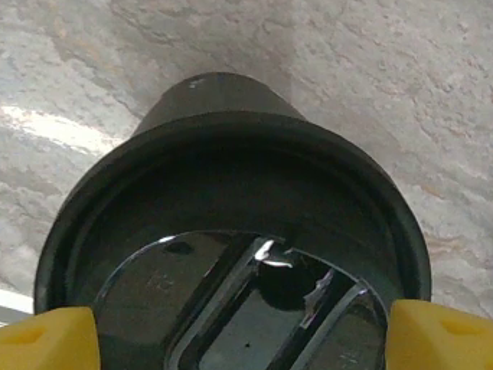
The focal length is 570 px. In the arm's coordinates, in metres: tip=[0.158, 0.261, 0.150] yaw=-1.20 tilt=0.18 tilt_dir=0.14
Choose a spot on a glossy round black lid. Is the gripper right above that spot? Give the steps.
Glossy round black lid: pixel (235, 219)
Going straight down, the gripper lands at: (239, 282)
Gap right in the picture ≈ 0.000 m
Gap up in the picture ≈ 0.014 m
Picture right, in the arm's axes = (cos(yaw), sin(yaw)) = (cos(-1.20), sin(-1.20)) = (0.362, -0.932)
Picture up, in the arm's axes = (-sin(yaw), cos(yaw)) = (0.932, 0.362)
Move = gap right × picture right + gap up × picture up = 0.000 × (0.362, -0.932) + 0.014 × (0.932, 0.362) = (0.013, 0.005) m
Target = tip + move = (0.158, 0.261) + (0.013, 0.005) = (0.171, 0.266) m
Distance to move = √(0.013² + 0.005²) = 0.014 m
Lined up (within 0.02 m)? 0.014 < 0.02, so yes
